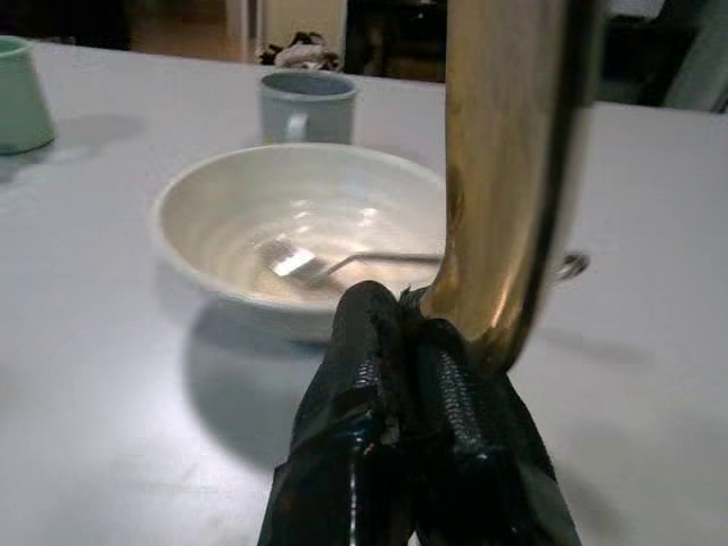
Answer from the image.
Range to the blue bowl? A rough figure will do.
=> I can't see the blue bowl here.
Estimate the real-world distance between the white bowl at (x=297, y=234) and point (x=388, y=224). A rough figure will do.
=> 57mm
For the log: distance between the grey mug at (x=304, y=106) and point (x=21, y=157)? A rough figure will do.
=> 242mm
